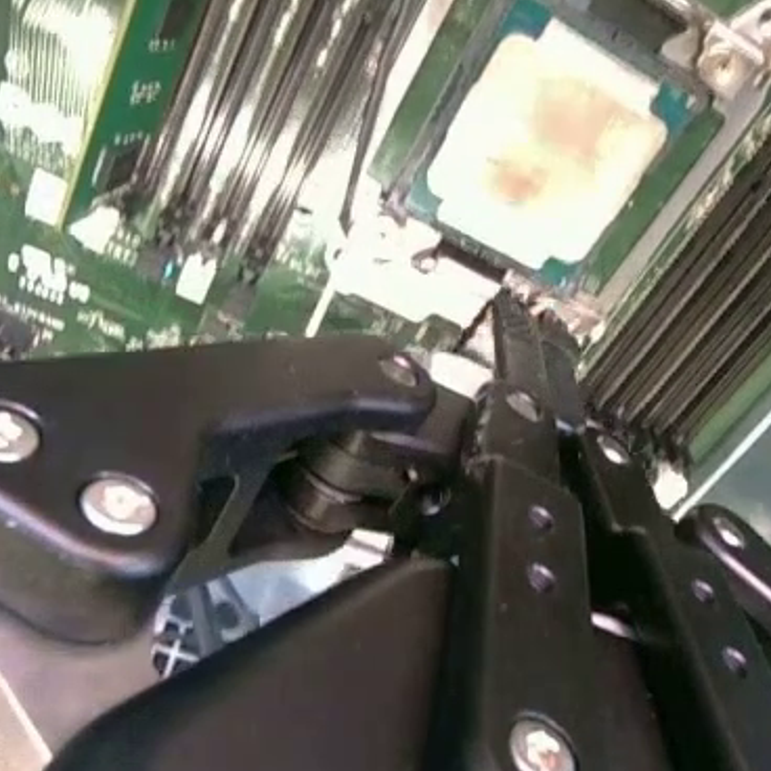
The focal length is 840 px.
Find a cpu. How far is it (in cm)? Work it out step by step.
Pixel: (543, 149)
Edge pixels: (485, 244), (606, 55)
Apparent size = √((606 − 485)² + (244 − 55)²) = 224 px
Actual size ≈ 4.9 cm
Depth = focal length × actual size / apparent size = 840 × 4.9 / 224 = 18.4 cm
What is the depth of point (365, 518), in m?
0.112
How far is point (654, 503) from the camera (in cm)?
11.8
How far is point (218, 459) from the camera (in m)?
0.088
